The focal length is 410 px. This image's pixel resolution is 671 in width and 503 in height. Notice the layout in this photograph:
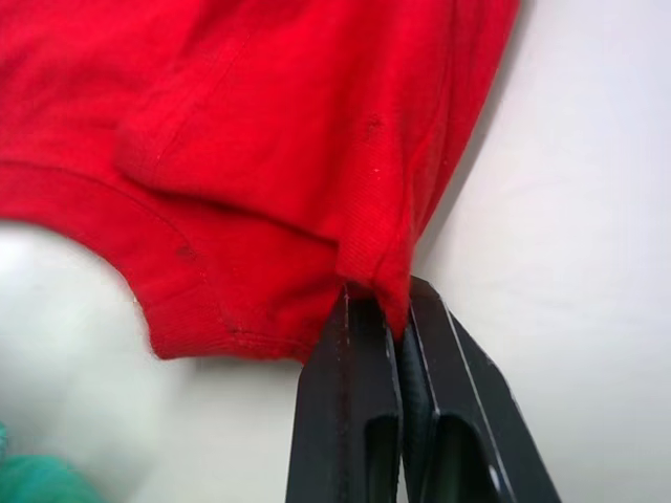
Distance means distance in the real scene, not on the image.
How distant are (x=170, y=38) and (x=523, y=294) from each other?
128mm

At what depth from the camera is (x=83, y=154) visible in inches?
4.84

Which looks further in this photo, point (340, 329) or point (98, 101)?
point (98, 101)

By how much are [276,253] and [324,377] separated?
4.1 cm

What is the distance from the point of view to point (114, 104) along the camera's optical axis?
125mm

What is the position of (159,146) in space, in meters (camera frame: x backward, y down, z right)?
(-0.108, -0.028, -0.046)

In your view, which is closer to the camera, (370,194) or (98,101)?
(370,194)

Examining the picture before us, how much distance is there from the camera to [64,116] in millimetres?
130

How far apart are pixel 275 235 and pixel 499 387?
59 mm

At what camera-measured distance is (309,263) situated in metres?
0.097

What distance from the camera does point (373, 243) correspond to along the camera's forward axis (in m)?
0.071

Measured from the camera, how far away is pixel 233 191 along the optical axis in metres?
0.100

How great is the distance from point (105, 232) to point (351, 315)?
8.4 centimetres

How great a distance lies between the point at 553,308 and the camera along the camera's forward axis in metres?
0.096

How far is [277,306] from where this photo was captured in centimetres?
9.3

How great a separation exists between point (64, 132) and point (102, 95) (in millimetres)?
17

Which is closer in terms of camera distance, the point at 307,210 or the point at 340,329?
the point at 340,329

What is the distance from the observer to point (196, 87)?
0.382 feet

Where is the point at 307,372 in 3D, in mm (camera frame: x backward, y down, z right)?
(-66, 19, -5)

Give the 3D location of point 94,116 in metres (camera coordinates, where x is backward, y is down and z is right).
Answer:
(-0.126, -0.042, -0.075)
